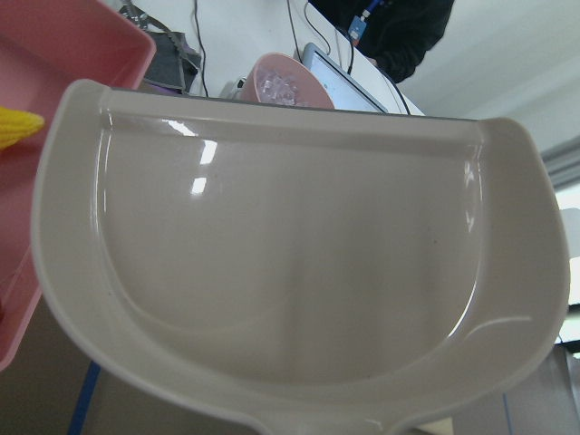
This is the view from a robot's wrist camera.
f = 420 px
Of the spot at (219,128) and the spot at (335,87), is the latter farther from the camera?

yes

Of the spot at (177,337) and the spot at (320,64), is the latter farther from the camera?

yes

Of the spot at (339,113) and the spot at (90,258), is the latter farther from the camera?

no

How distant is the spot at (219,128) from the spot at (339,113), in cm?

My estimate is 7.0 cm.

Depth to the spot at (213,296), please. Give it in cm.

Maybe 22.0 cm.

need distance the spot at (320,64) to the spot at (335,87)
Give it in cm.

Roughly 5.8 cm.

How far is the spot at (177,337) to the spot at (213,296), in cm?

About 2.7 cm apart.

